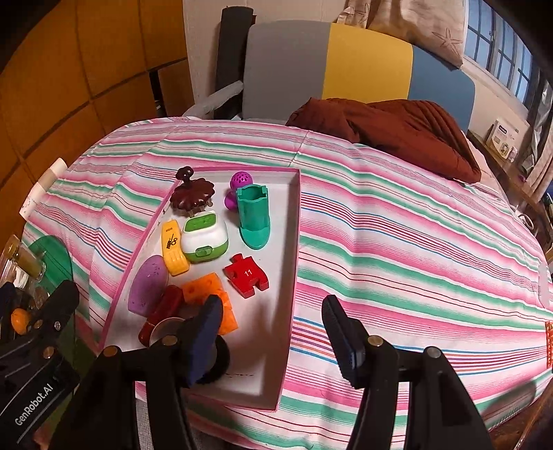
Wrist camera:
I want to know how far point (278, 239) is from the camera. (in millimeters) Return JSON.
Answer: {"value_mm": 258}
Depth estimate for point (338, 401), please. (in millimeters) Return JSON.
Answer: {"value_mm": 154}
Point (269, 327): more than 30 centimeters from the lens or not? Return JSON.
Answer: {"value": false}
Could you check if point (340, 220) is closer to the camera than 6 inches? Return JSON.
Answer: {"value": false}
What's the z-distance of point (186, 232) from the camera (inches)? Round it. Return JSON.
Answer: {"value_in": 8}
